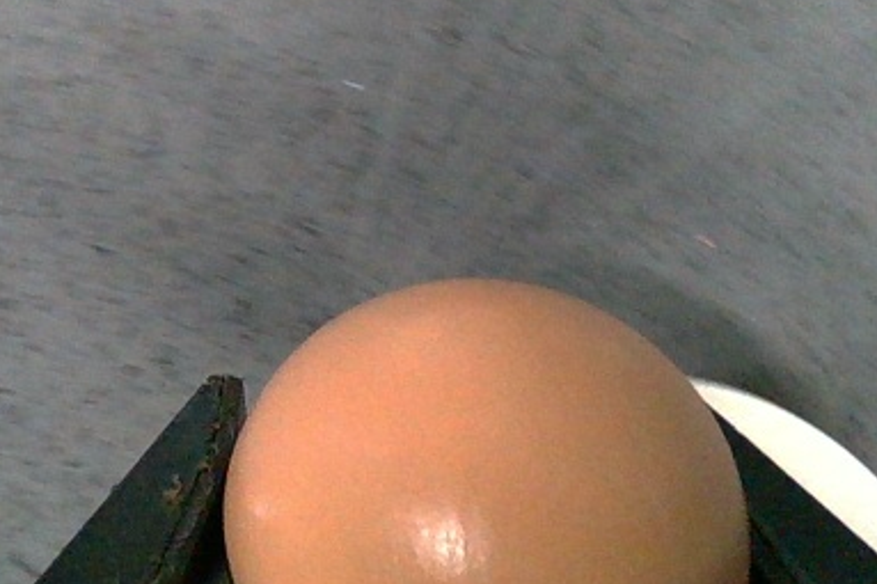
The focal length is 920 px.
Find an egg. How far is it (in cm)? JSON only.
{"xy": [486, 516], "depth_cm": 6.6}
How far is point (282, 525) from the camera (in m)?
0.072
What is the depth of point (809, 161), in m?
0.240
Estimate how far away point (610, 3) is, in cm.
25.2
